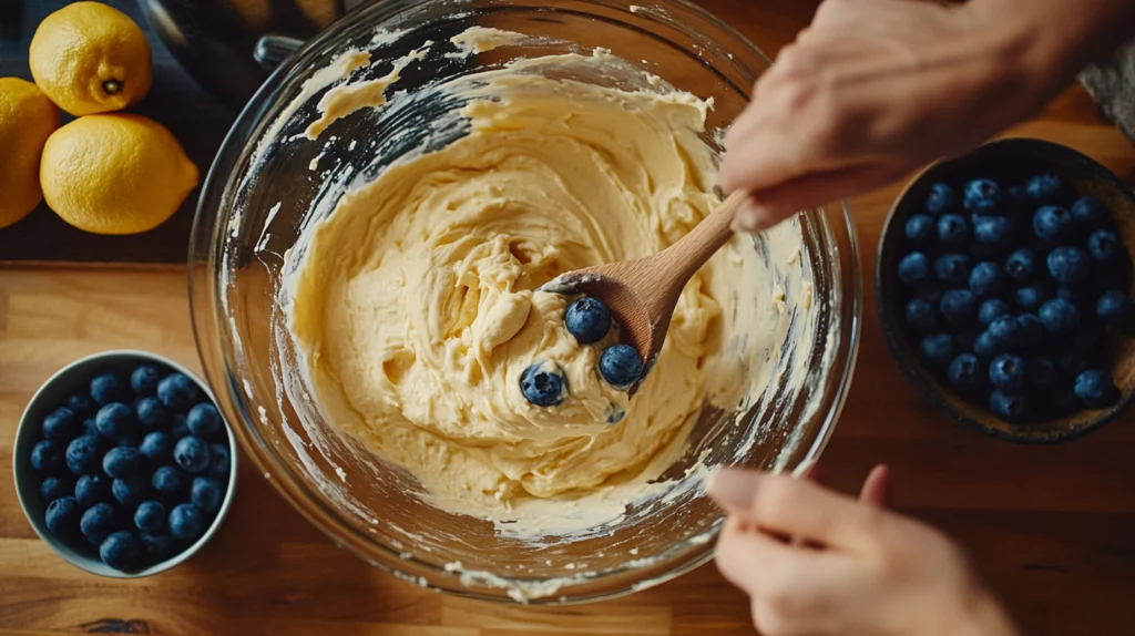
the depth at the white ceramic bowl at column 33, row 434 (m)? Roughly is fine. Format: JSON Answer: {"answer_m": 0.55}
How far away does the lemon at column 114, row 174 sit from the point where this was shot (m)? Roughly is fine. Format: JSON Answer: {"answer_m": 0.54}
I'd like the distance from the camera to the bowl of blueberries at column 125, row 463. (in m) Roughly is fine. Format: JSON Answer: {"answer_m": 0.54}
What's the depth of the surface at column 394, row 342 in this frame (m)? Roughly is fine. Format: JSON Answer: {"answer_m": 0.54}
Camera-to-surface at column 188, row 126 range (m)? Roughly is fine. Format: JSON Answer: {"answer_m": 0.60}
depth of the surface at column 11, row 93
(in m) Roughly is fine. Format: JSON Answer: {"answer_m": 0.56}
